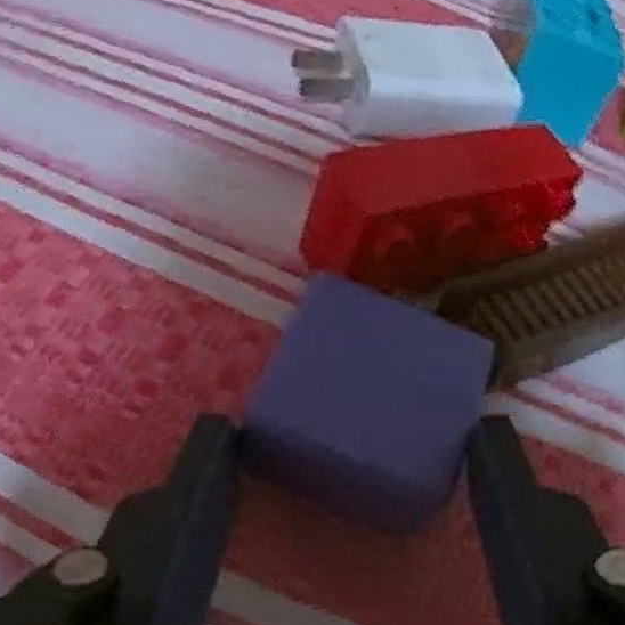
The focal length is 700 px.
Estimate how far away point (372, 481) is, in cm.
11.1
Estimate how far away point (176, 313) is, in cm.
14.6
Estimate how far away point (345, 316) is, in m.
0.127
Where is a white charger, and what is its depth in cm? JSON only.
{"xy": [424, 75], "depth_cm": 18.6}
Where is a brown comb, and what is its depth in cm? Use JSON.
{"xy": [584, 292], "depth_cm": 15.9}
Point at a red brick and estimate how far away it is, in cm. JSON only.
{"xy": [447, 207], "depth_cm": 14.4}
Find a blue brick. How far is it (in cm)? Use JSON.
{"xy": [567, 47], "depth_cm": 19.7}
